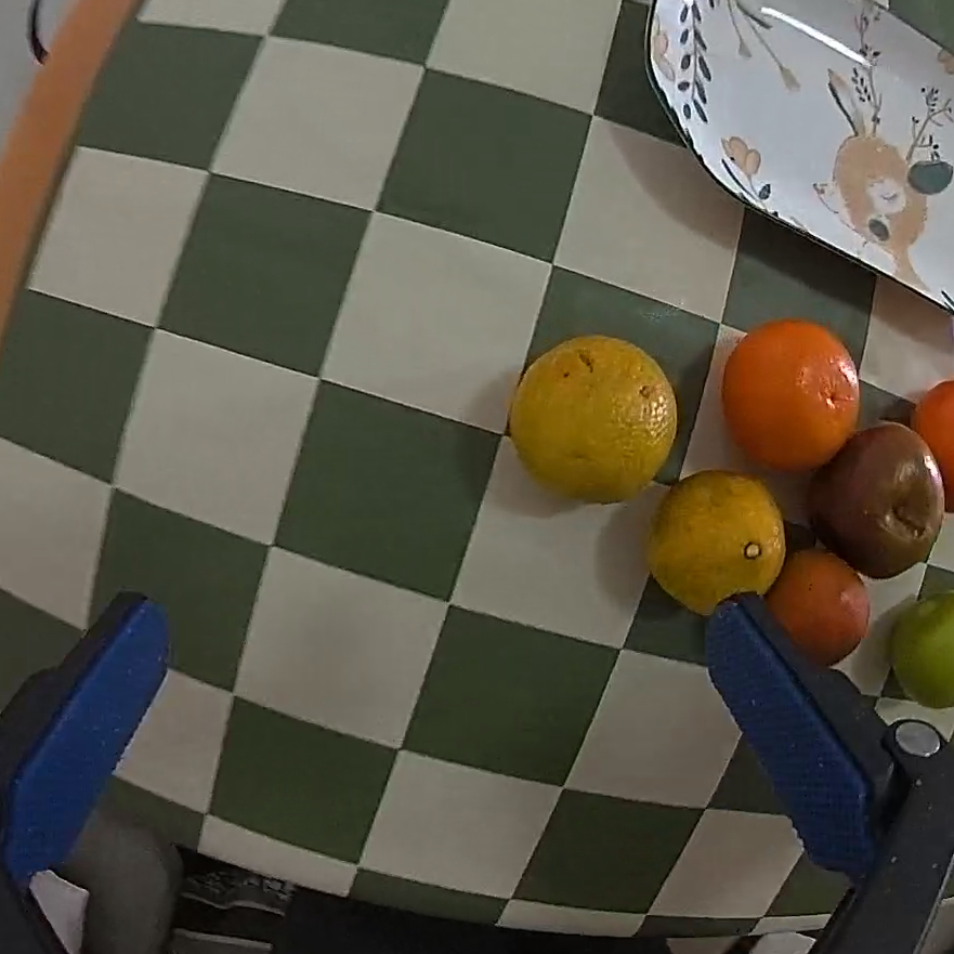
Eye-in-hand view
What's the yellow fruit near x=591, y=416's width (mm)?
Something like 58mm.
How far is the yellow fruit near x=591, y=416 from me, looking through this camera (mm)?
The depth is 214mm.
